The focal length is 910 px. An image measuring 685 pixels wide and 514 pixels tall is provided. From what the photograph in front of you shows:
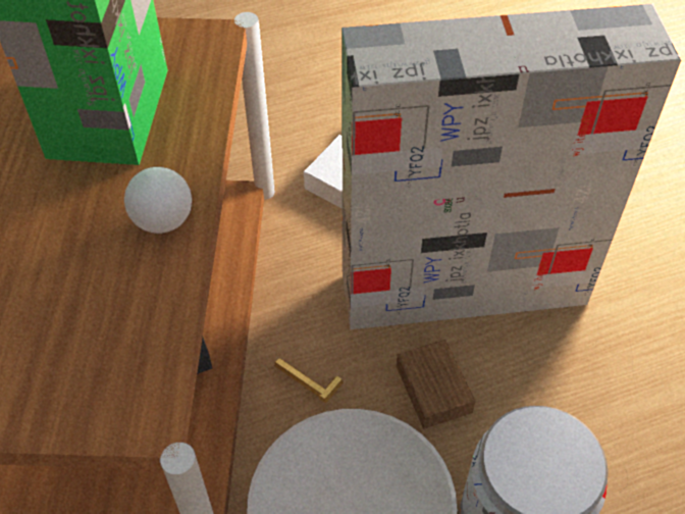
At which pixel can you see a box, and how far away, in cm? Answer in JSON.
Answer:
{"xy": [492, 157], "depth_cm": 60.1}

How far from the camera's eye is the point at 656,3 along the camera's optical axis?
100.7cm

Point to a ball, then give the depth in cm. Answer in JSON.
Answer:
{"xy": [158, 200], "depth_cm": 53.1}

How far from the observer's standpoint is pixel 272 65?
3.104 ft

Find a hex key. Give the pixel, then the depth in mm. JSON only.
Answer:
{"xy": [309, 382], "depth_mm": 714}

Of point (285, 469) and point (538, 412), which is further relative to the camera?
point (285, 469)

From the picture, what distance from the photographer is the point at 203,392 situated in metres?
0.700

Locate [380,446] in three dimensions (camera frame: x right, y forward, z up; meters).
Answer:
(0.028, 0.672, -0.140)

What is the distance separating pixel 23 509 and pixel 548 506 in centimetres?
36.5

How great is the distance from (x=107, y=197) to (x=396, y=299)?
0.823 ft

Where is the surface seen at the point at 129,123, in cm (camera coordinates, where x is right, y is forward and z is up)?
(-13.3, 56.8, 8.3)

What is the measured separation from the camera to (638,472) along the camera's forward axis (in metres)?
0.676

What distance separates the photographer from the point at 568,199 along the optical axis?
2.122 ft

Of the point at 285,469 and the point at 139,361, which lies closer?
the point at 139,361

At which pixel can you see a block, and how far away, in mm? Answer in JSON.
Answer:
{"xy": [434, 383], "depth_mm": 696}

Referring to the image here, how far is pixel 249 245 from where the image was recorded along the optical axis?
0.785m

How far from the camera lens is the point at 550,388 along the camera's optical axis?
71.9cm

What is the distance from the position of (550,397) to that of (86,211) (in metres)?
0.382

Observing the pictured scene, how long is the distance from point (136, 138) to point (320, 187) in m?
0.268

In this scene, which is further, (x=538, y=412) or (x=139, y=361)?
(x=538, y=412)

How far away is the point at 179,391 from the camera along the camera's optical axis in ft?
1.626
